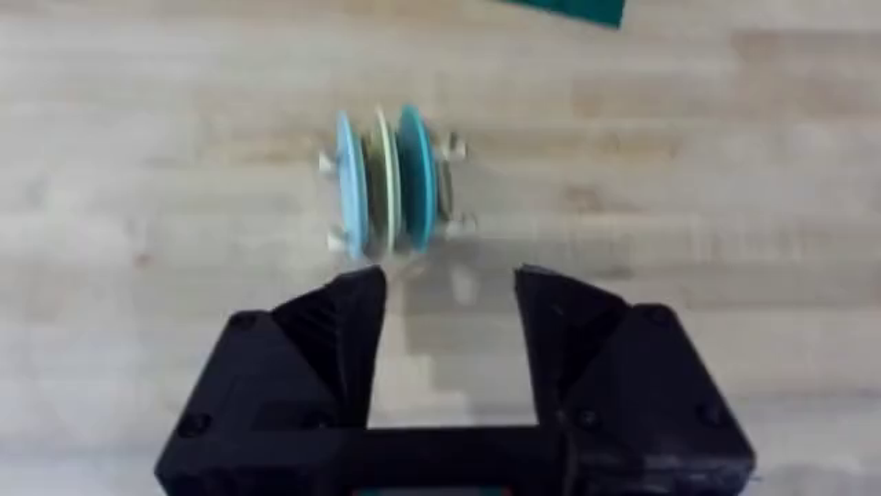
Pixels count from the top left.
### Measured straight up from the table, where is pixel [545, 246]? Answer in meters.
0.000

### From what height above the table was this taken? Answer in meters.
0.443

